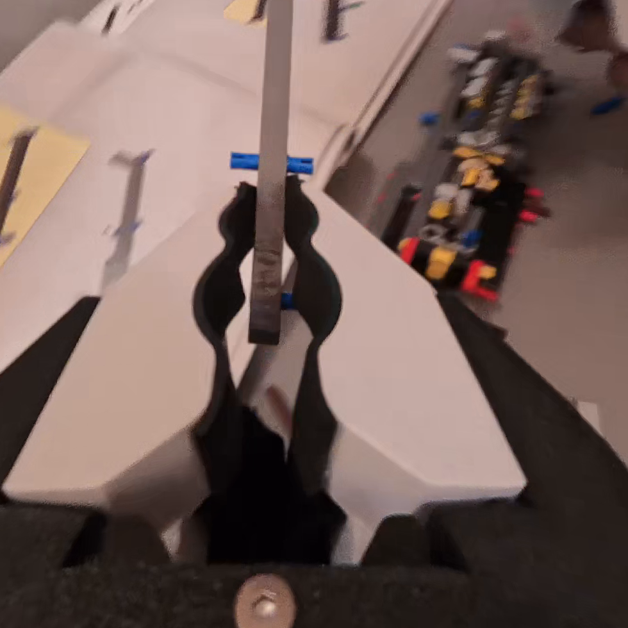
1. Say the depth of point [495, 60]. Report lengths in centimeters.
26.0 cm.
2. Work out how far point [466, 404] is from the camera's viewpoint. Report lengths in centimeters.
Around 8.0 cm.
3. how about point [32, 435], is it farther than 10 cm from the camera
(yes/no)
No.
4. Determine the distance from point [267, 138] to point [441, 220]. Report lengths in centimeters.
Somewhere around 13.6 cm.
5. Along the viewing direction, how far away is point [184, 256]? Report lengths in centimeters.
Depth: 10.3 cm.
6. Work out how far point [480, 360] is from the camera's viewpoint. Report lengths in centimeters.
Its depth is about 8.7 cm.
